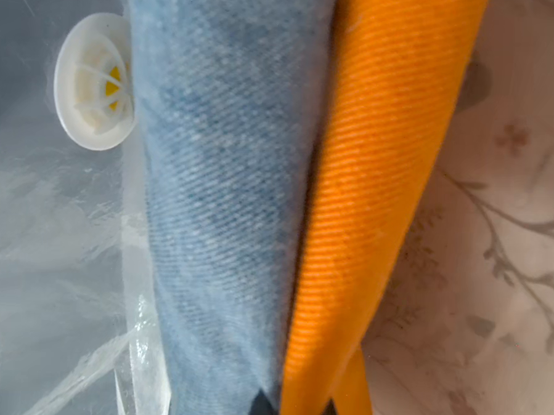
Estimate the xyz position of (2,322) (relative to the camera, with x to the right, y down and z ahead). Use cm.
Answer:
(-40.8, 15.8, 65.2)

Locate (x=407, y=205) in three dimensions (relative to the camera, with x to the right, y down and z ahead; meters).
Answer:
(0.023, 0.000, 0.071)

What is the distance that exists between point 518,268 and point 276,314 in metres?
0.09

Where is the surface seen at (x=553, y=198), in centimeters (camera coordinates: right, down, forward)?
(7.5, -0.2, 10.9)

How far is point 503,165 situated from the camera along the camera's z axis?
0.397 ft

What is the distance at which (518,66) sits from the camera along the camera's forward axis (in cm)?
10.9

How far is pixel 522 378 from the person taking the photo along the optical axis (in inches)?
5.13

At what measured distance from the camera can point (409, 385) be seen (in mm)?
190

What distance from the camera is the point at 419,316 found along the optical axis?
0.571ft

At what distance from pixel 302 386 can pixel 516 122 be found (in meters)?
0.09

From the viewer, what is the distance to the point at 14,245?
635mm

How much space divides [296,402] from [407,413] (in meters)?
0.14

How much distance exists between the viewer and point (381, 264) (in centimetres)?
7.4

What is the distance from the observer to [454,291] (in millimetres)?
151

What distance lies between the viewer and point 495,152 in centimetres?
12.2
